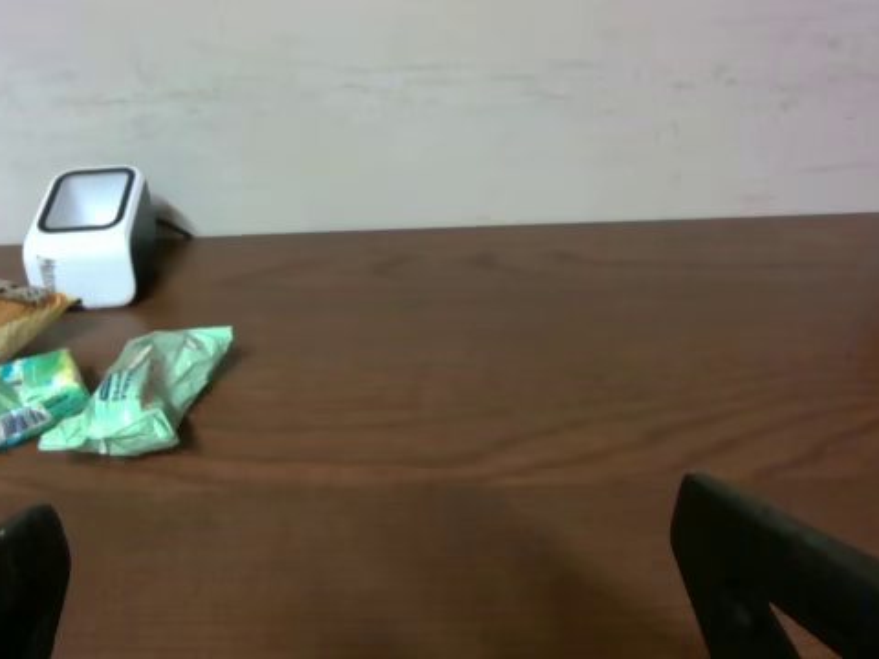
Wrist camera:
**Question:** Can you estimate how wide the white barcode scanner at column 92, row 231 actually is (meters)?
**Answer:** 0.10

